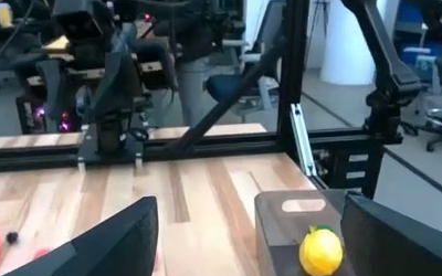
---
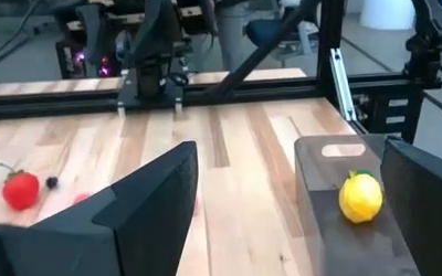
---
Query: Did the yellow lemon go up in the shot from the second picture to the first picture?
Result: no
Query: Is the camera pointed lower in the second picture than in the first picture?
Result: yes
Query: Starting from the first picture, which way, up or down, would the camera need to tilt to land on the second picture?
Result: down
